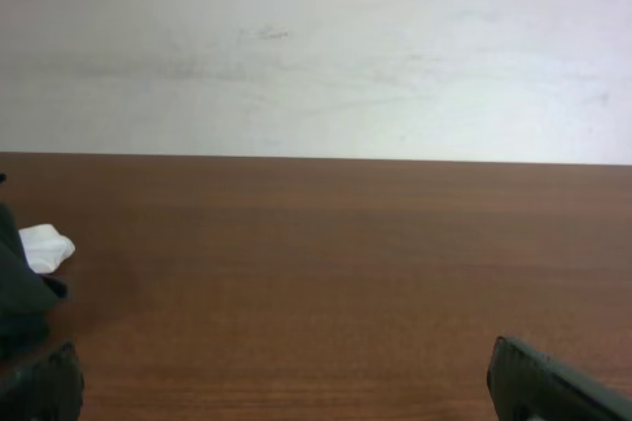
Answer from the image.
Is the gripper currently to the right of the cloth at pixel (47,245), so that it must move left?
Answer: yes
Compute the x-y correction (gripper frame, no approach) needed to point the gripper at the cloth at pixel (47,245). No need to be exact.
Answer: It's 22 centimetres to the left and 12 centimetres down.
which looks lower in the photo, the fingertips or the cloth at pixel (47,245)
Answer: In the photo, the fingertips appear lower than the cloth at pixel (47,245).
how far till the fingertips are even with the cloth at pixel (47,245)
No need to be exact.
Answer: Close to 26 centimetres.
